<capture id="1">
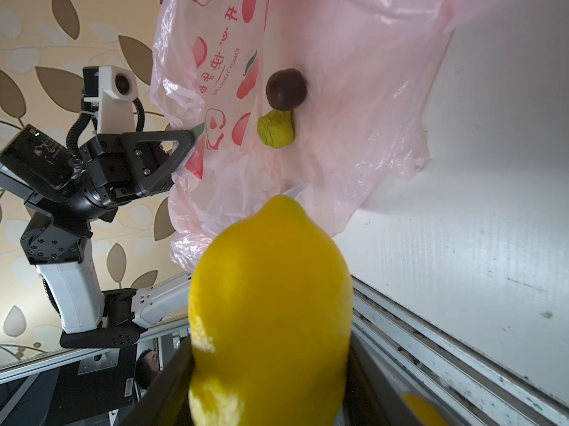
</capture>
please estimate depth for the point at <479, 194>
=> Looks like 0.173 m.
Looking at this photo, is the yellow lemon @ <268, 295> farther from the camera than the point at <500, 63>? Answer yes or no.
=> no
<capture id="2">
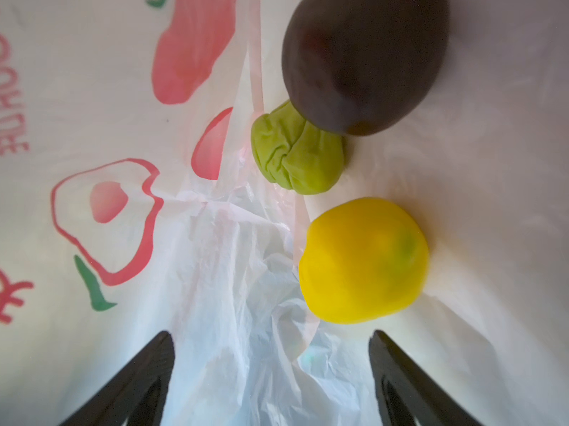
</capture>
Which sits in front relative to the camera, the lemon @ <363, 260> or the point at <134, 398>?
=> Should be the point at <134, 398>.
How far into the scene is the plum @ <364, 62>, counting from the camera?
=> I'd say 0.082 m.
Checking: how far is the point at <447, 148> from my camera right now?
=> The point at <447, 148> sits about 0.106 m away.
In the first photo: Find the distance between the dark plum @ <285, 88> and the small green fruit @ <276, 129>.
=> Looks like 0.070 m.
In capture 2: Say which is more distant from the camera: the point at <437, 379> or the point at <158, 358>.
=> The point at <437, 379>.
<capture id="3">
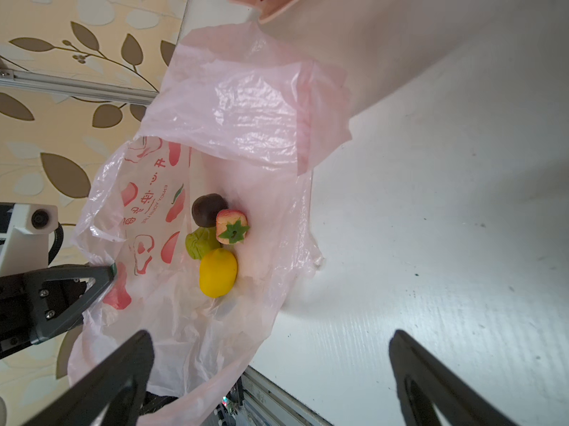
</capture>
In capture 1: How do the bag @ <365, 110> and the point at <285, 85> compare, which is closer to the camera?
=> the bag @ <365, 110>
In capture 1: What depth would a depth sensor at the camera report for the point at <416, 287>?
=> Maybe 0.236 m.
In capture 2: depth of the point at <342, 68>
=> That's 0.084 m.
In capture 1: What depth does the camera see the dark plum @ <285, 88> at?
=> The dark plum @ <285, 88> sits about 0.348 m away.
